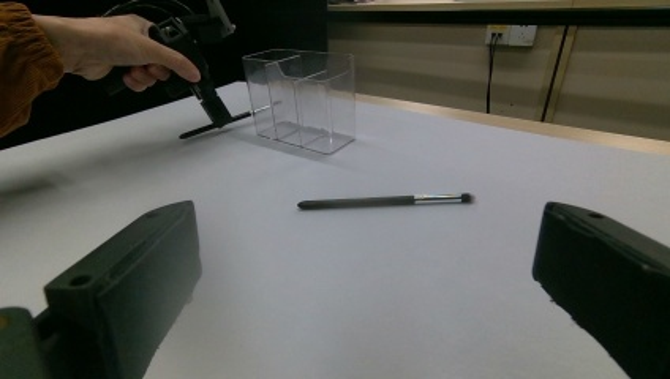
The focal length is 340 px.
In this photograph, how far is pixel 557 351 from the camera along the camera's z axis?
17.8 cm

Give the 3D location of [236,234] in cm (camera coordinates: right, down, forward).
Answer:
(-8.1, 3.8, 28.1)

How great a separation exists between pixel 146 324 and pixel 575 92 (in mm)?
1574

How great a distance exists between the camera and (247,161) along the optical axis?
395 millimetres

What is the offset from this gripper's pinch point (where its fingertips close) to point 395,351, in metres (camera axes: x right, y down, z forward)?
(0.024, 0.081, 0.073)

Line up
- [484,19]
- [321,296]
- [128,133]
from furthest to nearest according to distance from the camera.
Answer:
[484,19] > [128,133] > [321,296]

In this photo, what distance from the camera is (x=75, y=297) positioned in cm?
5.2

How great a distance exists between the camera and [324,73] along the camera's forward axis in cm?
40.9

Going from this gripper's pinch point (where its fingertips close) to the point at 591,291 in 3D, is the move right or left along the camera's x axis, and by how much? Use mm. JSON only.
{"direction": "right", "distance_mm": 45}

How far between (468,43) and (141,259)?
61.55 inches

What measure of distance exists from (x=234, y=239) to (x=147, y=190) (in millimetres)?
142

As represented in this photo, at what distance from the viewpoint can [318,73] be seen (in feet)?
1.359

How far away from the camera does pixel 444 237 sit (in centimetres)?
26.1

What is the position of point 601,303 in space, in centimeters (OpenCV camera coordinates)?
(5.5, 2.4, 7.0)

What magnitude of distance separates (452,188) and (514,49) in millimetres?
1266

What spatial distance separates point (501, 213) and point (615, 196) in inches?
4.06

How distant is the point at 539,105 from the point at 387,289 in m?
1.426

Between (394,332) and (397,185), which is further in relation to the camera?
(397,185)

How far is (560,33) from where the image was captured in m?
1.210

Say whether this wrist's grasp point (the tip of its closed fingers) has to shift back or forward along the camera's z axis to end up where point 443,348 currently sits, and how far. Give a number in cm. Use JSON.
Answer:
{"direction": "forward", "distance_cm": 7.2}

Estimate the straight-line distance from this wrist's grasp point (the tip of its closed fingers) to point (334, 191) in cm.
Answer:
21.6

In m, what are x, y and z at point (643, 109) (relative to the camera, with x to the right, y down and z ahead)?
(1.067, -0.273, 1.176)

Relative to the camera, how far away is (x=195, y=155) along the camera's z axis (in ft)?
1.373

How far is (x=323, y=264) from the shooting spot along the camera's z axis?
0.245 metres

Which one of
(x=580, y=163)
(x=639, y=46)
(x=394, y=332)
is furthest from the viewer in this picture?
(x=639, y=46)

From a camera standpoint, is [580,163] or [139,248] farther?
[580,163]

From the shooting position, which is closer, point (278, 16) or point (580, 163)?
point (580, 163)
